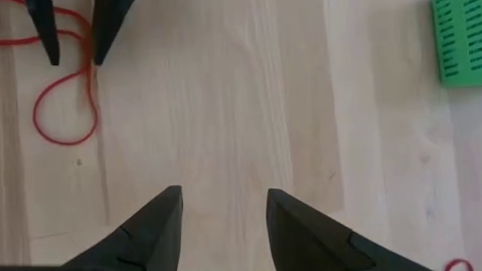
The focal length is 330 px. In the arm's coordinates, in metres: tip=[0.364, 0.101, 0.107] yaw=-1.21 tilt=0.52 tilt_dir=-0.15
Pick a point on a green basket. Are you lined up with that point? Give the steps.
Green basket: pixel (471, 30)
Where the gripper would land: (165, 186)
Error right in the picture ≈ 0.258 m
Error up in the picture ≈ 0.132 m
Picture right, in the arm's axes = (cos(yaw), sin(yaw)) = (cos(-1.21), sin(-1.21)) = (0.353, -0.936)
Picture up, in the arm's axes = (-sin(yaw), cos(yaw)) = (0.936, 0.353)
Move = error right * picture right + error up * picture up = 0.258 * (0.353, -0.936) + 0.132 * (0.936, 0.353) = (0.215, -0.195) m
Target = tip + move = (0.364, 0.101) + (0.215, -0.195) = (0.579, -0.094) m
Distance to move = sqrt(0.215^2 + (-0.195)^2) = 0.290 m
Lined up (within 0.02 m)? 0.290 >= 0.02, so no
